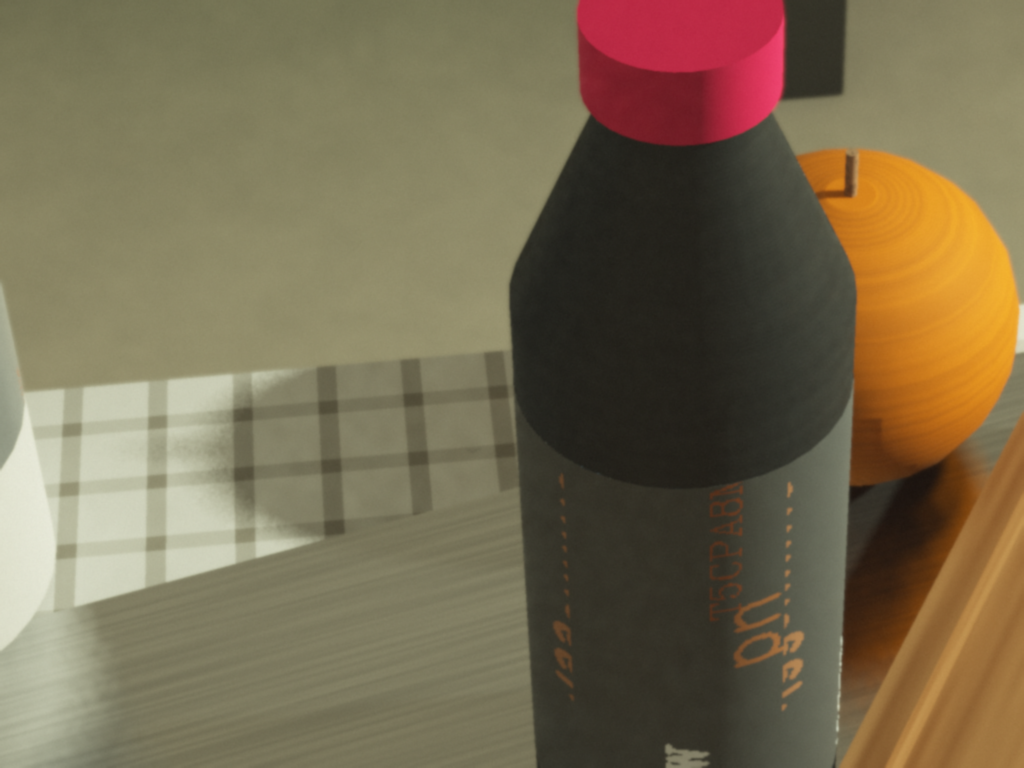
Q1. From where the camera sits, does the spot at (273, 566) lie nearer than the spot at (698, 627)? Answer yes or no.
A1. no

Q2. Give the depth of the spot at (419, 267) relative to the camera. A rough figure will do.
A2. around 200 centimeters

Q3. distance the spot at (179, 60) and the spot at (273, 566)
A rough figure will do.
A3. around 165 centimeters

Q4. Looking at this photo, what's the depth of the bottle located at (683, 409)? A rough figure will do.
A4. around 44 centimeters

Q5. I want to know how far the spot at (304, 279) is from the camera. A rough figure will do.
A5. around 200 centimeters

